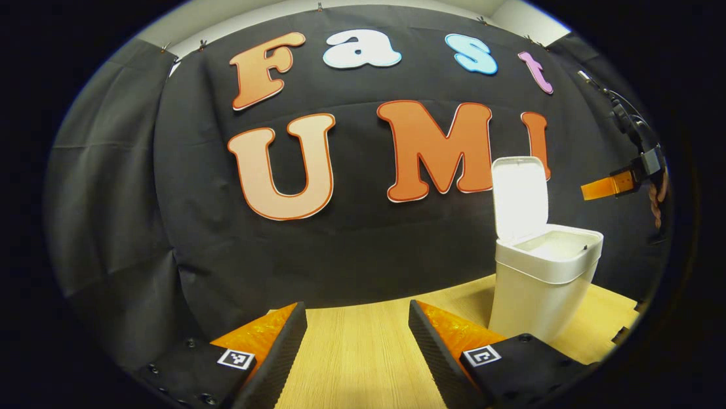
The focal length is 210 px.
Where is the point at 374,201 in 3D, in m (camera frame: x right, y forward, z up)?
(0.032, 0.560, 0.008)

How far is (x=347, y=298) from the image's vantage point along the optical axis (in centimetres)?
58.5

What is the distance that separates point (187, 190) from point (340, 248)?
509 millimetres

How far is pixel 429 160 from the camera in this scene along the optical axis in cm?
54.5

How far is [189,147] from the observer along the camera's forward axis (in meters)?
0.454

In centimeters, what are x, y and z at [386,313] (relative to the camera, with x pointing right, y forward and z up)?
(7.0, 51.7, -34.8)

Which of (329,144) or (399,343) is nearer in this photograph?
(399,343)

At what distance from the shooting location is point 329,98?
50.6 cm

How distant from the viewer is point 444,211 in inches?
22.46

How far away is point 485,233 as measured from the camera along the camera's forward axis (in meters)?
0.582

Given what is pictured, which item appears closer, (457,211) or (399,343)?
(399,343)

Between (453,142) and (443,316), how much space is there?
21.80 inches

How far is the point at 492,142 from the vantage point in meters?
0.536

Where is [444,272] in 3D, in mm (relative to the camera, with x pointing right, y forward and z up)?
(259, 590, -236)

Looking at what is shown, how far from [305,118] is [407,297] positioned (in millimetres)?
671

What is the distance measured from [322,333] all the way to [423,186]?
1.728ft

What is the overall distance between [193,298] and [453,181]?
3.029 ft

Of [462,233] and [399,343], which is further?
[462,233]

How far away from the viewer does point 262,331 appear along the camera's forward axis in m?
0.086

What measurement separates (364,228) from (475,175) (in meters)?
0.373

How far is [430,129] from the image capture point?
20.76 inches
